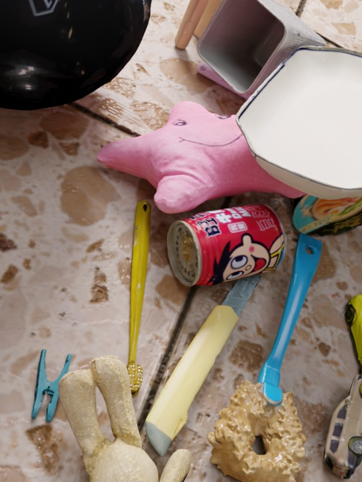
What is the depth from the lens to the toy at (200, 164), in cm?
60.8
